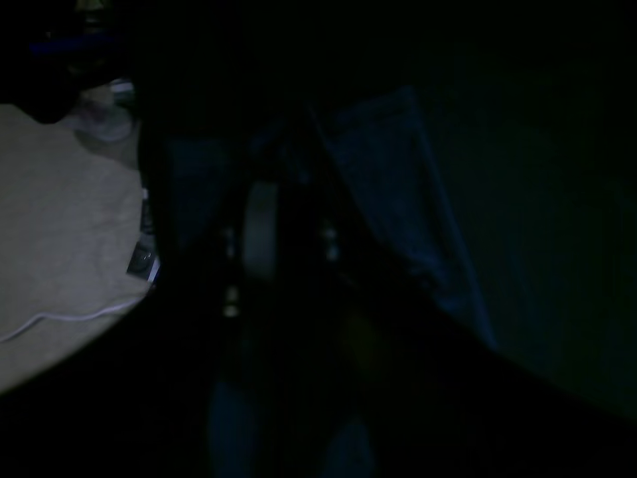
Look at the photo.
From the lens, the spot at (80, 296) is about 38.5 inches away.
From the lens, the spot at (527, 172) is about 10.7 inches away.
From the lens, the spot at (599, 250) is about 10.6 inches away.
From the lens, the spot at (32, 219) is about 38.8 inches away.
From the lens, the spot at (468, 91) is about 10.8 inches away.
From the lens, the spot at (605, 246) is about 10.6 inches away.
